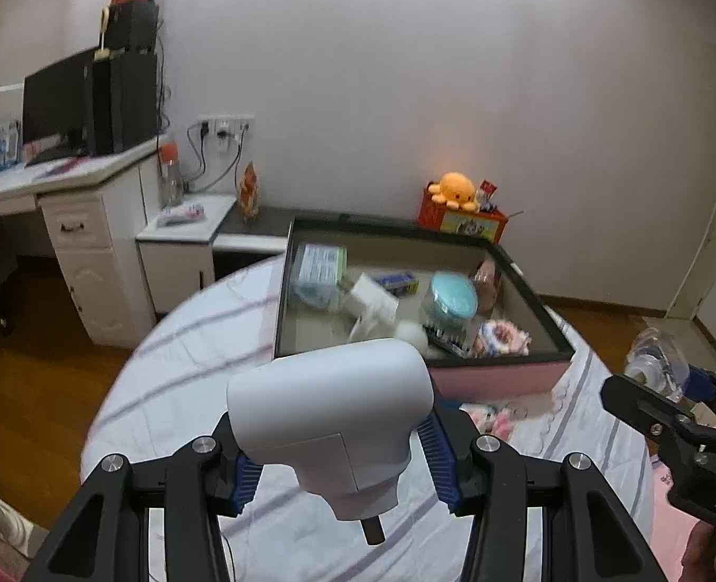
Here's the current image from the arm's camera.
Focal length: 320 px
Input: Compute the depth of the point at column 489, row 202 in camera coordinates. I need it in centimetres. Just the number.
Output: 134.9
Input: What distance separates the point at column 411, row 89 from the camera (centimetres)? Just the number.
Output: 110.4
Input: Is the point at column 175, row 47 nearer to the camera than the point at column 177, row 396, or the other way round?
Output: point at column 177, row 396
Input: Estimate how far from the lens the point at column 243, row 549 is. I need it in centimetres. Just the number.
Output: 14.6
